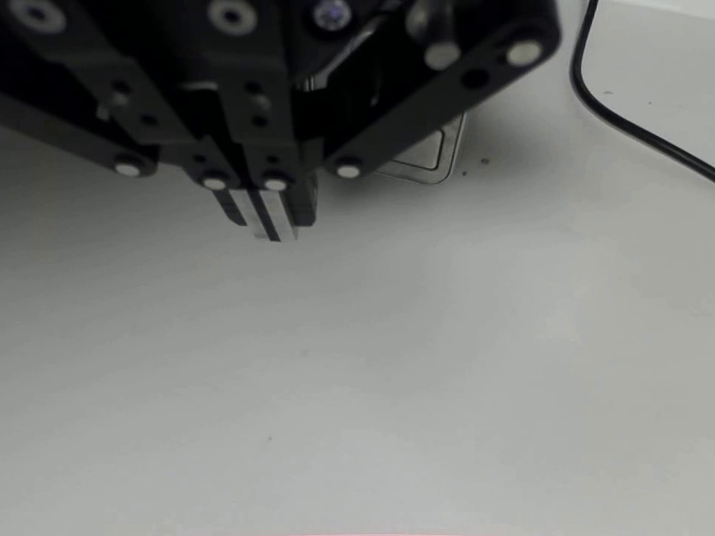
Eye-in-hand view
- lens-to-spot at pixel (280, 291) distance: 0.252 metres
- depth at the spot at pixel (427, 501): 0.194 metres
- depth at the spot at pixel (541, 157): 0.320 metres
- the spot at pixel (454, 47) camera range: 0.085 metres
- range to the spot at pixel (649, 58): 0.397 metres
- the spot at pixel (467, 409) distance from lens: 0.217 metres
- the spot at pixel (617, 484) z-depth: 0.199 metres
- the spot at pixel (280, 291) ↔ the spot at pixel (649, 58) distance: 0.354 metres
